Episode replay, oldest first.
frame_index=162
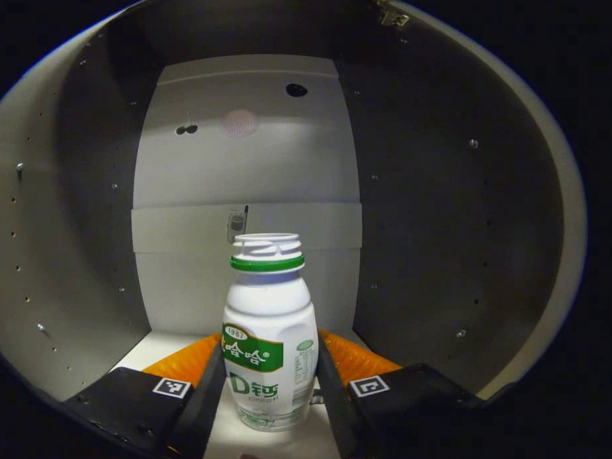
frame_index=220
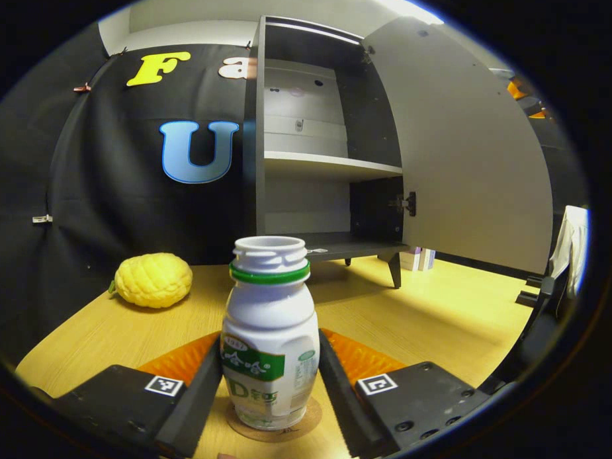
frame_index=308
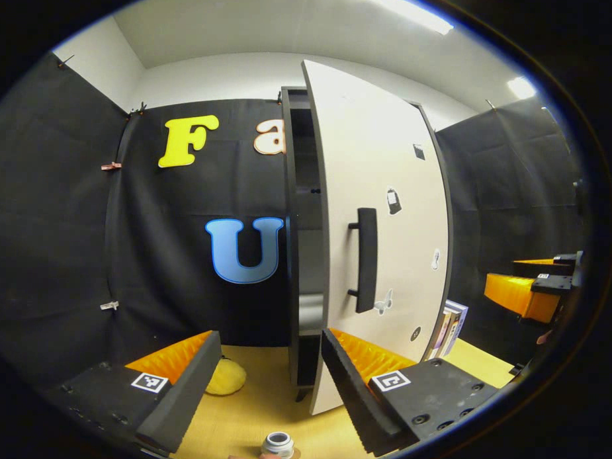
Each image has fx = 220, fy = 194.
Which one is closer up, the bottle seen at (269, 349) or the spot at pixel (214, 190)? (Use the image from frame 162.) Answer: bottle seen at (269, 349)
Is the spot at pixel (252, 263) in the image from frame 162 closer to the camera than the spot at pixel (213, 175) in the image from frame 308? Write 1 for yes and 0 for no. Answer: 1
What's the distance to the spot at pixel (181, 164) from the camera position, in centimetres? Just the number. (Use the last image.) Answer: 82
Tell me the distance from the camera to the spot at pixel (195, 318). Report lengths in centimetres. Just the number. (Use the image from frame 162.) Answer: 28
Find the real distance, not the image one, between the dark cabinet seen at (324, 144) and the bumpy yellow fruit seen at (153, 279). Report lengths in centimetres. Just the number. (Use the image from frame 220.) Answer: 70
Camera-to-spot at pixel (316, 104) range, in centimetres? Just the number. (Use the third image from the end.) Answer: 32
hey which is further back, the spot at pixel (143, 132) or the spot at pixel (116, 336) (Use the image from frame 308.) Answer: spot at pixel (143, 132)
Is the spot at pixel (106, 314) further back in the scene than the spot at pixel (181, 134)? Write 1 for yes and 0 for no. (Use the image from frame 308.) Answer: 0
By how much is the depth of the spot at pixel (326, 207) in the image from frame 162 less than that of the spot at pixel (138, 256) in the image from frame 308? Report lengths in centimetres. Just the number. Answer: 42
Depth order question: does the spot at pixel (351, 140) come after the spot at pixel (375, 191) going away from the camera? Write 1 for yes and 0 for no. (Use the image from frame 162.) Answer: 1
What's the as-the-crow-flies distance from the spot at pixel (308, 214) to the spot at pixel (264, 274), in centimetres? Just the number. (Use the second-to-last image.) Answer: 58
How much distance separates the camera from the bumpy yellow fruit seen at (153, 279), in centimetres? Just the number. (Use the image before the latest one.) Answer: 33
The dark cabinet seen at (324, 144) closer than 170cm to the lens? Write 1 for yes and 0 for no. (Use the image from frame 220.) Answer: 1
